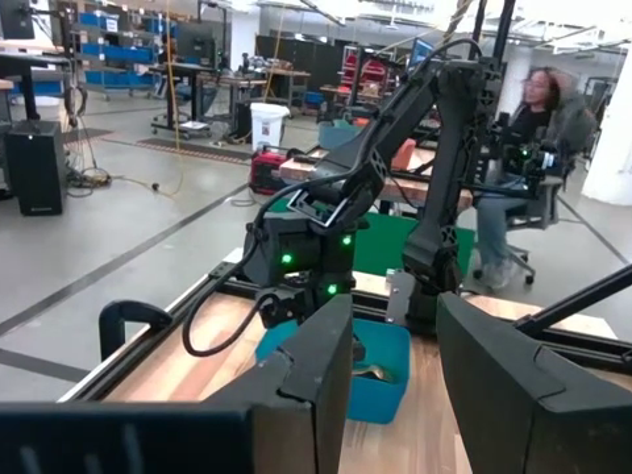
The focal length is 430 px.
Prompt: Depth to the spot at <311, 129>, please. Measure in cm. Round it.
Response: 529

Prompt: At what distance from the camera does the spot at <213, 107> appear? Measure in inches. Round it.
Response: 236

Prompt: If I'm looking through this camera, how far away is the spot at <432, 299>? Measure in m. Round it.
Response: 0.67

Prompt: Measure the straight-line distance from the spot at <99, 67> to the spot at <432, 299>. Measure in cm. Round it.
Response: 638

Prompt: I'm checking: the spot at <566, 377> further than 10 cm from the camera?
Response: No.

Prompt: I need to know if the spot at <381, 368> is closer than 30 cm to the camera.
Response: No.

